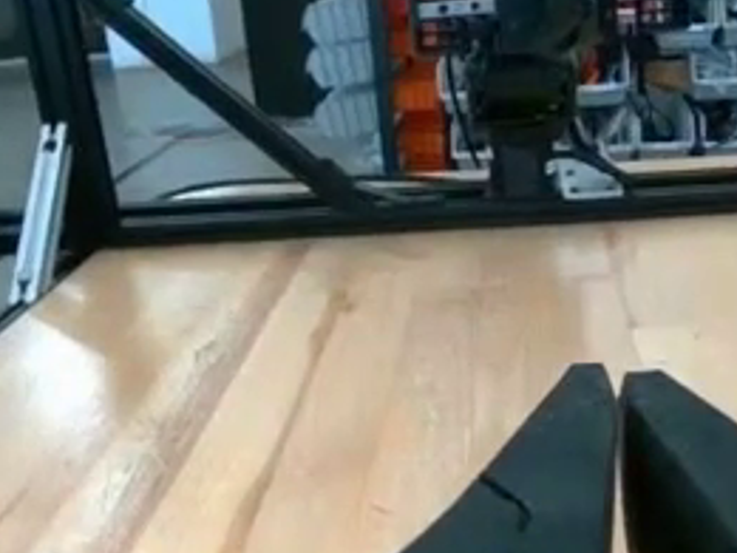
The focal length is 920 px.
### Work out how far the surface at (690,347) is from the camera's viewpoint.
50.7 centimeters

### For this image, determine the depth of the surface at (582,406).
9.2 centimeters

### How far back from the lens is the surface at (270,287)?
67.0 centimeters

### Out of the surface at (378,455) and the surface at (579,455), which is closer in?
The surface at (579,455)

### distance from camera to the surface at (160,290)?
69.0 centimeters

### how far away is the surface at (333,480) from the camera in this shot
43.8 centimeters

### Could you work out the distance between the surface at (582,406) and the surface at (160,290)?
62.0 centimeters

